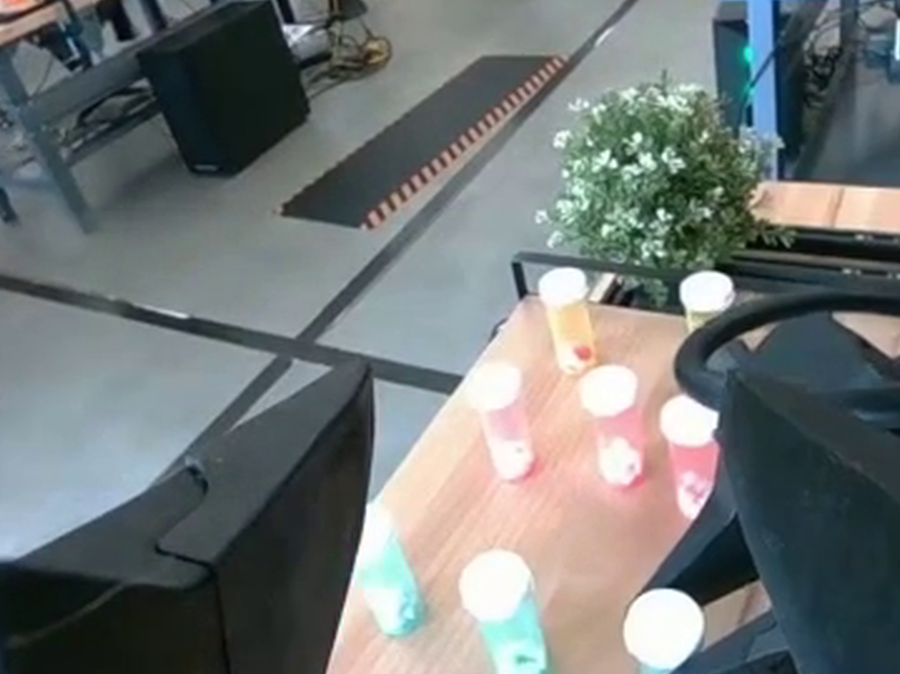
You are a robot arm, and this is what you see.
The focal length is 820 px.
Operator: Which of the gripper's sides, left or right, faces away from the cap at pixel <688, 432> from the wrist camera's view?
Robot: left
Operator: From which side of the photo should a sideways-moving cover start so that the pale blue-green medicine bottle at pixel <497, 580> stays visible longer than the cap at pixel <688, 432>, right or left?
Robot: right
